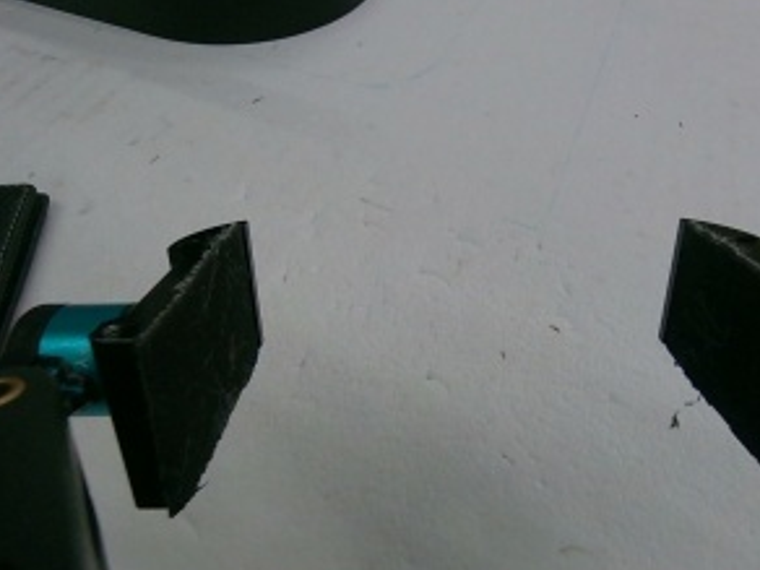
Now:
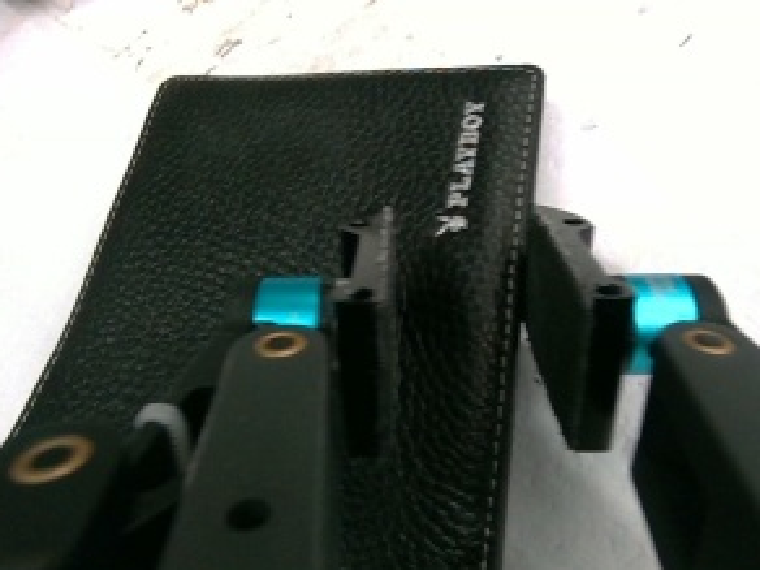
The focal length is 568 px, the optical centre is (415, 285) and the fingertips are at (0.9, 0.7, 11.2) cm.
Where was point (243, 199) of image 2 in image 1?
out of view
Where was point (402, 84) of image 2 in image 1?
out of view
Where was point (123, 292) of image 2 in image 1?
out of view
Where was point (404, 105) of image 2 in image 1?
out of view
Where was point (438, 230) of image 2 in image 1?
out of view
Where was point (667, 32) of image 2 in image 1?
[144, 155]
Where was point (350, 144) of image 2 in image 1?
out of view
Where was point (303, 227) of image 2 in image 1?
out of view
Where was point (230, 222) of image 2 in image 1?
out of view
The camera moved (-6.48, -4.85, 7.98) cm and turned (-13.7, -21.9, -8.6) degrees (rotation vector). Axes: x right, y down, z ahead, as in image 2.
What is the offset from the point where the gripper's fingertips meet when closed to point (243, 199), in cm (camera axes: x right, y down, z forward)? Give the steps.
Match in image 1: out of view, so can't triangulate
Estimated depth ≈ 12.2 cm
Right of the camera = (x - centre x) × depth / focal length = (243 - 415) × 12.2 / 568 = -3.7 cm
Down from the camera = (y - centre y) × depth / focal length = (199 - 285) × 12.2 / 568 = -1.8 cm
Offset = (right, down, depth) - fingertips = (-3.7, -1.8, 12.2) - (0.9, 0.7, 11.2) = (-4.6, -2.5, 1.0) cm
Would closing now pinch that exact spot? no
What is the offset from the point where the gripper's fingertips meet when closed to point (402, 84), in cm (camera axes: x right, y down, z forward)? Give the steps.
Match in image 1: out of view, so can't triangulate
Estimated depth ≈ 12.8 cm
Right of the camera = (x - centre x) × depth / focal length = (402 - 415) × 12.8 / 568 = -0.3 cm
Down from the camera = (y - centre y) × depth / focal length = (84 - 285) × 12.8 / 568 = -4.5 cm
Offset = (right, down, depth) - fingertips = (-0.3, -4.5, 12.8) - (0.9, 0.7, 11.2) = (-1.2, -5.2, 1.6) cm
Would closing now pinch that exact spot? no
